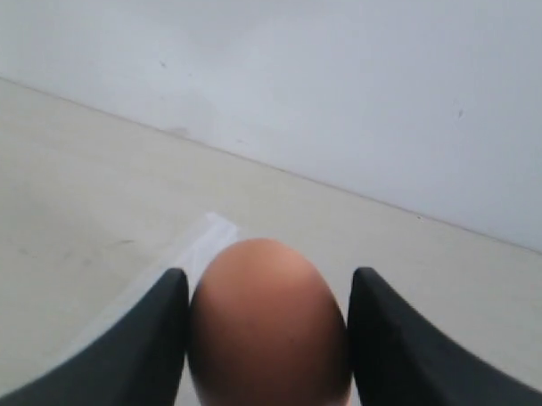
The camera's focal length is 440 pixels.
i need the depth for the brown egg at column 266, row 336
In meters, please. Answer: It's 0.096 m away.
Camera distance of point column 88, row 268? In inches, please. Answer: I'd say 11.5 in.
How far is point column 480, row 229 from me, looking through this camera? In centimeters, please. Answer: Depth: 38.4 cm.
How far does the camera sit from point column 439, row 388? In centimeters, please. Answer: I'd say 6.8 cm.
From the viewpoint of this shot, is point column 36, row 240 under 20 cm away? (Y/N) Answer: N
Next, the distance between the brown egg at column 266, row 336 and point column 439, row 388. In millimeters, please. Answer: Around 39 mm.
